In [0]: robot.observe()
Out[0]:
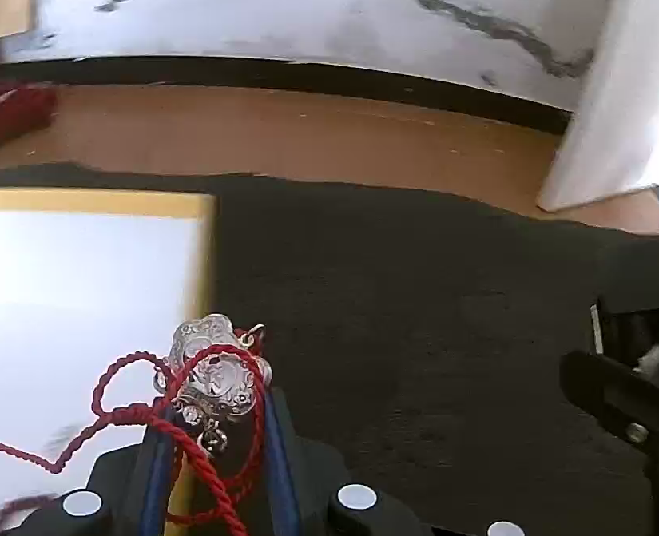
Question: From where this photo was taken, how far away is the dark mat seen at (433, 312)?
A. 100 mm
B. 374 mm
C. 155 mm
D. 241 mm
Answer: B

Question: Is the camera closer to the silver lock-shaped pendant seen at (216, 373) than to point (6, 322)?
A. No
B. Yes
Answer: B

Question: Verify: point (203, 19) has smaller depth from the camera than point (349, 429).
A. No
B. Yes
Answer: A

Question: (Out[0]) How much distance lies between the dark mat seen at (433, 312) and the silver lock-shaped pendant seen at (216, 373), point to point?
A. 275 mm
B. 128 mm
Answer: A

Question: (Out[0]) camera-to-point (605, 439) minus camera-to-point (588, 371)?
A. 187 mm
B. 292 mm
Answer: A

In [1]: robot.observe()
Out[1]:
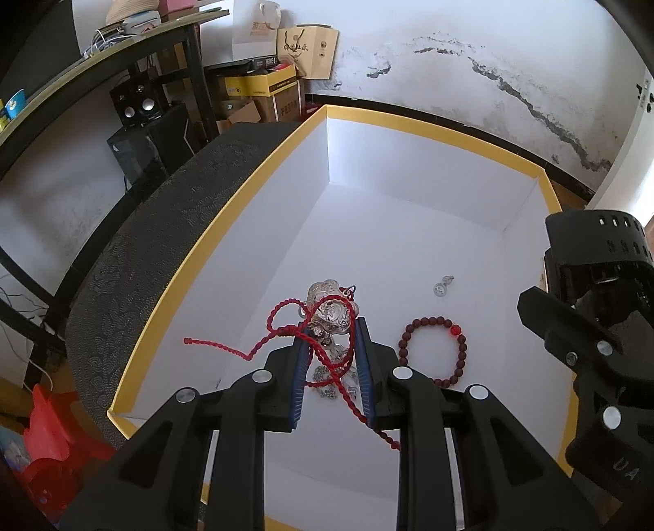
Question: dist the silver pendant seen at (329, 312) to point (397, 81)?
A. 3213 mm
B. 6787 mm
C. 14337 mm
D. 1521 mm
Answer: D

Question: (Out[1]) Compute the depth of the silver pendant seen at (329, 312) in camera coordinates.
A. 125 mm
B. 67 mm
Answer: A

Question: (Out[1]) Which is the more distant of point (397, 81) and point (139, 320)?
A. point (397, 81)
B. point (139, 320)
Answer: A

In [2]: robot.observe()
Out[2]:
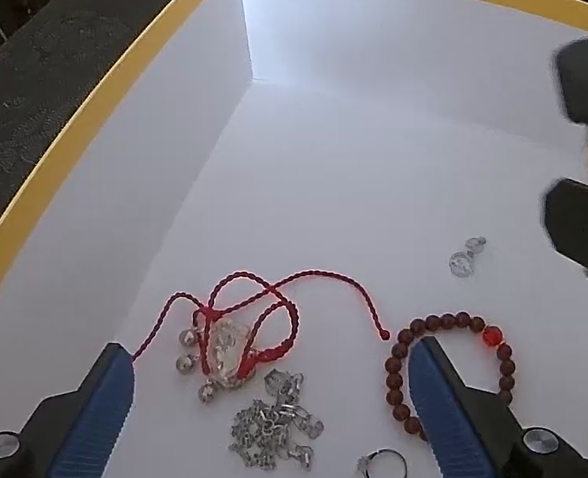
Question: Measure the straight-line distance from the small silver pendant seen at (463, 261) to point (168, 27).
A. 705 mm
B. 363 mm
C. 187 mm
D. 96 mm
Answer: C

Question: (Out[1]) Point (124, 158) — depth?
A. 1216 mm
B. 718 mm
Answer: B

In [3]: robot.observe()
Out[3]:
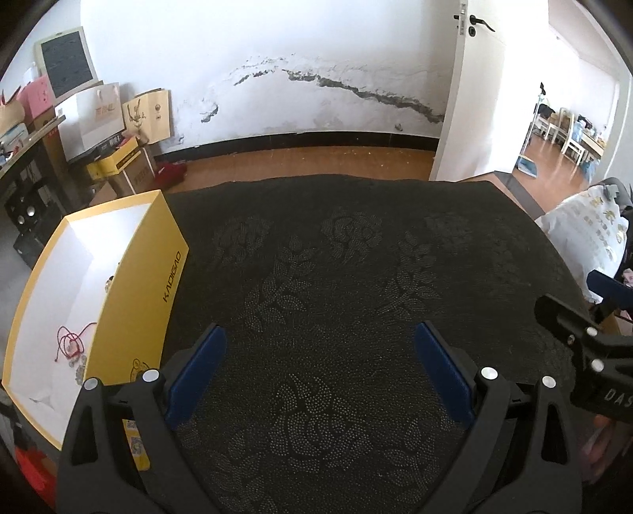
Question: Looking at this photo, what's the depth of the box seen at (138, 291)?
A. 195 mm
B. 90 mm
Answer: A

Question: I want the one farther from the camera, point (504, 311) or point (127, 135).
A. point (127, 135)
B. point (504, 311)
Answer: A

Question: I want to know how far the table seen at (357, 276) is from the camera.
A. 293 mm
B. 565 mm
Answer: A

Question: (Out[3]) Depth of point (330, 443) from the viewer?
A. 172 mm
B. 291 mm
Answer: A

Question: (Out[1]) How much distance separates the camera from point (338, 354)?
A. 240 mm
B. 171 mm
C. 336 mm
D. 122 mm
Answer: D

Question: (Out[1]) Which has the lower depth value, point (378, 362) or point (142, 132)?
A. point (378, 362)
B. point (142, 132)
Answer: A

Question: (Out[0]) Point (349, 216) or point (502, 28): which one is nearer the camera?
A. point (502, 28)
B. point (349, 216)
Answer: B

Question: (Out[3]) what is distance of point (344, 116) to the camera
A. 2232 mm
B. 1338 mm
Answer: B

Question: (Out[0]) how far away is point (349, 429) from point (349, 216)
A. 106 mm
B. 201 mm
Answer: B

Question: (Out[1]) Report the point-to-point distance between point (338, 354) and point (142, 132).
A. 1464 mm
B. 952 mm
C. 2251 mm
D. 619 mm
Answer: B

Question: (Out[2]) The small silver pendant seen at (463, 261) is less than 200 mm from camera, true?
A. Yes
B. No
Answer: B

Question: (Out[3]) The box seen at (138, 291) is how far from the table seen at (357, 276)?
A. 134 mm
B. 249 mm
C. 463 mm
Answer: B

